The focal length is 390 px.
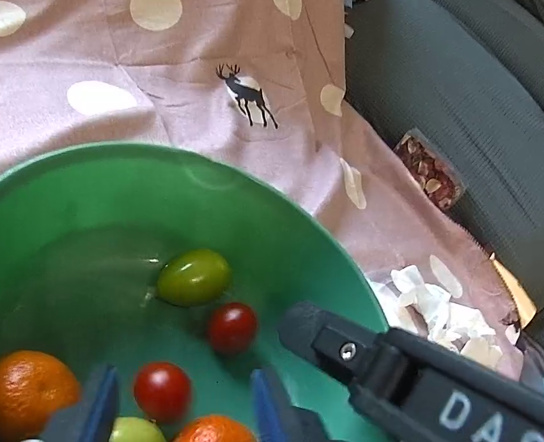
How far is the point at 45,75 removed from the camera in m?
0.319

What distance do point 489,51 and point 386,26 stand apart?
22.4cm

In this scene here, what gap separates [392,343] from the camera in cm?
7.1

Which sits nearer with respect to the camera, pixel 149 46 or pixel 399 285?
pixel 399 285

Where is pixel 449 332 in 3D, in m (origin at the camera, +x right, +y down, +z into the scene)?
(0.181, 0.101, 0.350)

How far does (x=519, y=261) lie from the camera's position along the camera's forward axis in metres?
0.532

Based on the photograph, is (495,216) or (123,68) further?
(495,216)

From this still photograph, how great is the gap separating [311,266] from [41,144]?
195 millimetres

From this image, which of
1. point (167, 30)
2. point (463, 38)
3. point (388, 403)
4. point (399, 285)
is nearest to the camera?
point (388, 403)

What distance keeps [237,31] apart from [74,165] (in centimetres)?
38.2

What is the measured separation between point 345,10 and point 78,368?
2.456 ft

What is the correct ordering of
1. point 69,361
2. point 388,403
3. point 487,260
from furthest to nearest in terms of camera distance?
point 487,260 → point 69,361 → point 388,403

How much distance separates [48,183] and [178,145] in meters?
0.190

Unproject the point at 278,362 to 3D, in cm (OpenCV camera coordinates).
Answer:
(0.6, 8.3, 22.2)

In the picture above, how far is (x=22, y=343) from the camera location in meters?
0.152

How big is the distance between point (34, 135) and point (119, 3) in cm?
26.3

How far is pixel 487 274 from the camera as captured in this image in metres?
0.527

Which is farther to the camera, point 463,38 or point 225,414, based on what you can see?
point 463,38

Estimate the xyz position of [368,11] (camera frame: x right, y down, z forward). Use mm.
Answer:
(206, -412, 677)

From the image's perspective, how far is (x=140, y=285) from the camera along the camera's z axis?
0.217 meters

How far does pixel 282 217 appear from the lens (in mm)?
222

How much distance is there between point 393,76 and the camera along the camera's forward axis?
622 mm

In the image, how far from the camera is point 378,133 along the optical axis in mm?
609
